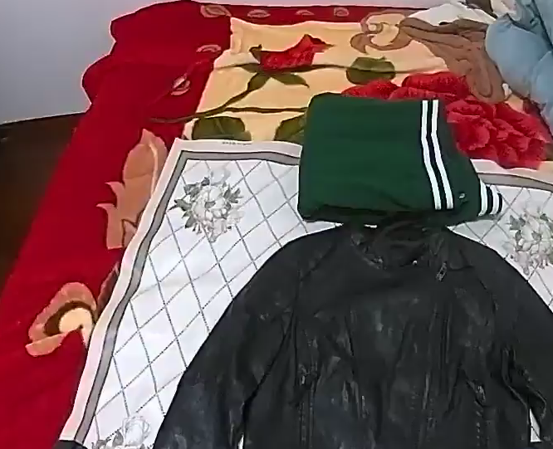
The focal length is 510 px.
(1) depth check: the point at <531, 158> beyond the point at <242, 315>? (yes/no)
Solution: Yes.
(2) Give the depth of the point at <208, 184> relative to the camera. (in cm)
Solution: About 99.2 centimeters.
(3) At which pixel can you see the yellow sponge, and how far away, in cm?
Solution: Yellow sponge not found.
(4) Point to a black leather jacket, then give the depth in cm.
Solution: <373, 388>, 67.7 centimeters
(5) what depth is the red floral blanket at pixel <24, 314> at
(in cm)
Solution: About 83.3 centimeters.
